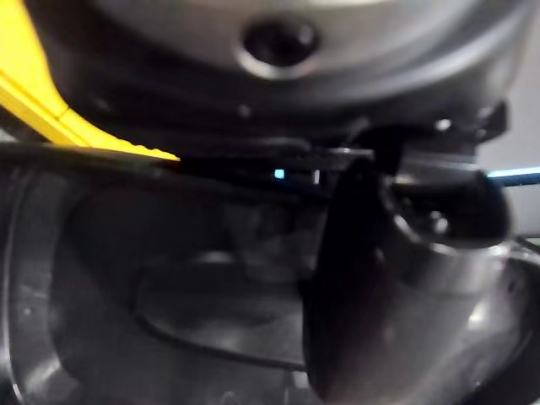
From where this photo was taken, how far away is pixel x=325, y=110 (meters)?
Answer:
Roughly 0.05 m from the viewpoint.
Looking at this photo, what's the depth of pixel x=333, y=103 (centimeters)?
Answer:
5 cm or so.
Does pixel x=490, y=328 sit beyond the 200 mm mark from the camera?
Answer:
no
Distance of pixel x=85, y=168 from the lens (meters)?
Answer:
Somewhere near 0.11 m.
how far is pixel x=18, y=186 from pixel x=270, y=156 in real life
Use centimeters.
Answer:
Estimated: 14 cm.
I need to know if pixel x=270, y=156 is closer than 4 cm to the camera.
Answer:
no
